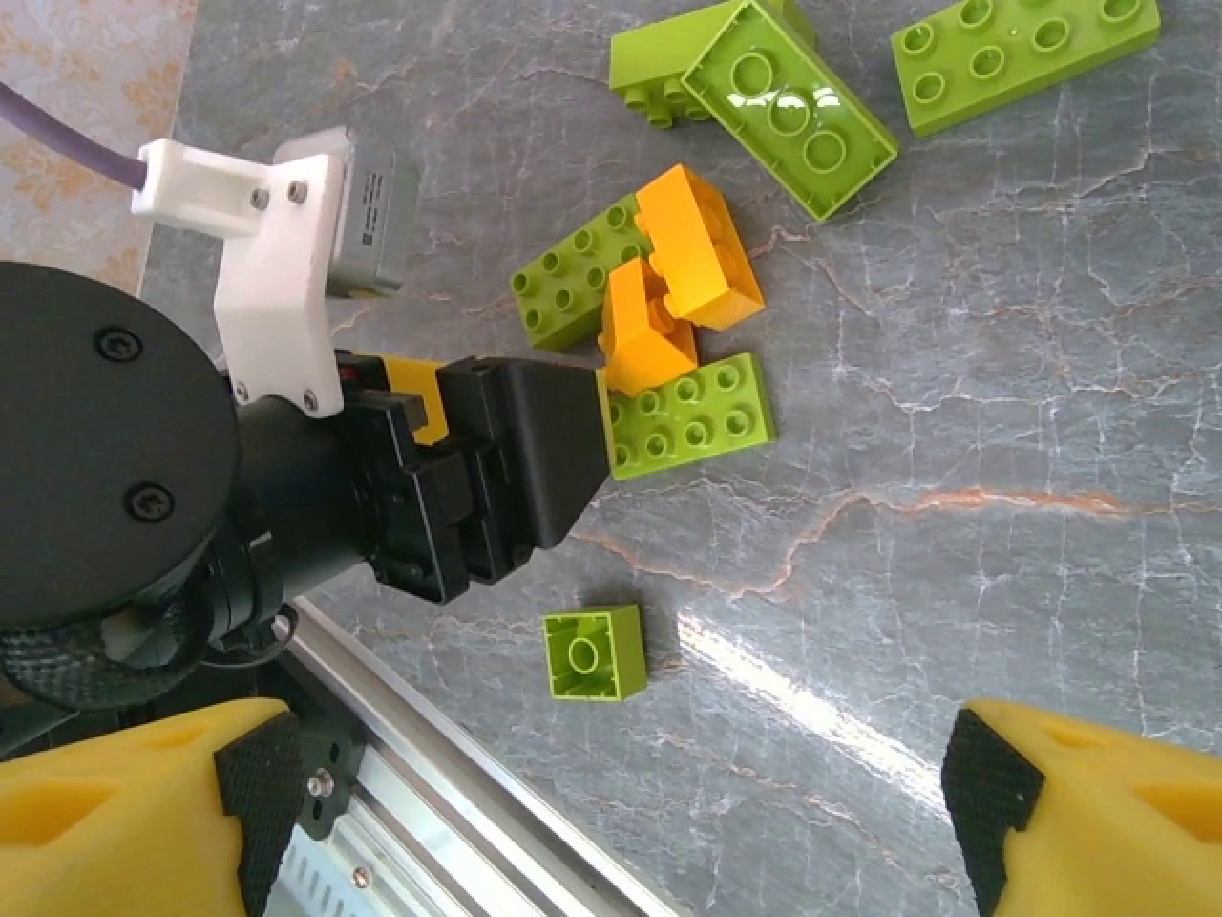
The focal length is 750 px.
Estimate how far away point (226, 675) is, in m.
0.39
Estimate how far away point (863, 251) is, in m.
0.24
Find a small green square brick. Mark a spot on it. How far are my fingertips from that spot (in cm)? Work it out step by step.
Where the fingertips would meet: at (621, 733), depth: about 9.3 cm
Small green square brick: at (594, 654), depth: about 27.2 cm
Forward = object depth - fingertip depth = 27.2 - 9.3 = 17.9 cm
Right of the fingertips: about -0.9 cm
Down from the fingertips: about 3.8 cm
Total distance = sqrt(forward^2 + right^2 + down^2) = sqrt(17.9^2 + (-0.9)^2 + 3.8^2) = 18.3 cm
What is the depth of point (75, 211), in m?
0.54
